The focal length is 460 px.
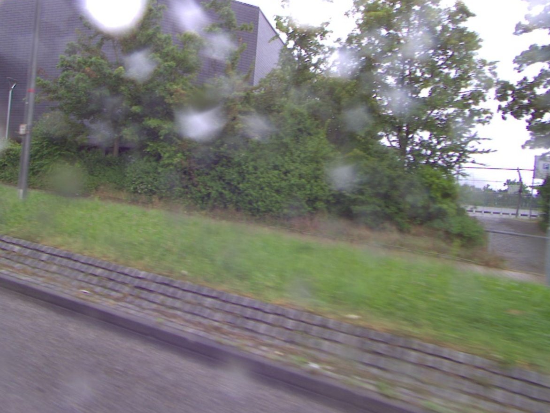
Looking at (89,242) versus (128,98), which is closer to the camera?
(89,242)

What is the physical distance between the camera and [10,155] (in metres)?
16.8

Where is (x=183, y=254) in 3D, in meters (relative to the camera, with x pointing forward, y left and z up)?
(6.13, 1.23, -0.63)

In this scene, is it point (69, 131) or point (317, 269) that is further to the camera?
point (69, 131)

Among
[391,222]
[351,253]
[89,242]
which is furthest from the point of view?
[391,222]

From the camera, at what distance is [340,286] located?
220 inches

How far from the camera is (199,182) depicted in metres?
14.7

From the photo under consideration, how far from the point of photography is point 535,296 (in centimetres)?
588

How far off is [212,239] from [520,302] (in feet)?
12.5

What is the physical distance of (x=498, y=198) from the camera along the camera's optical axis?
48.0m

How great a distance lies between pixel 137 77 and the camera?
15137 millimetres

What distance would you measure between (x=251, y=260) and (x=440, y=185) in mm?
10065

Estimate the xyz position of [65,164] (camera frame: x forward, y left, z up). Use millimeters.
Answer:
(16588, 7867, 1524)

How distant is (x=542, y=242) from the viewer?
49.2ft

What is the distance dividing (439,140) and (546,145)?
3.95 metres

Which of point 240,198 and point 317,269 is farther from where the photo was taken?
point 240,198

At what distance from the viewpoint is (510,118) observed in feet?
58.7

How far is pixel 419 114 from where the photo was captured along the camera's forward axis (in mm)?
15690

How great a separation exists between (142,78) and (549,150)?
43.2 feet

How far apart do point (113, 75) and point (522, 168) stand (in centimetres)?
4411

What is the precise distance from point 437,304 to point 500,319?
0.61m

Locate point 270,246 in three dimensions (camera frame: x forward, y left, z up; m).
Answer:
(7.18, 0.09, -0.60)

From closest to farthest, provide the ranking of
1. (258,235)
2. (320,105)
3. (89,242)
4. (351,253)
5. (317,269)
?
1. (317,269)
2. (89,242)
3. (351,253)
4. (258,235)
5. (320,105)
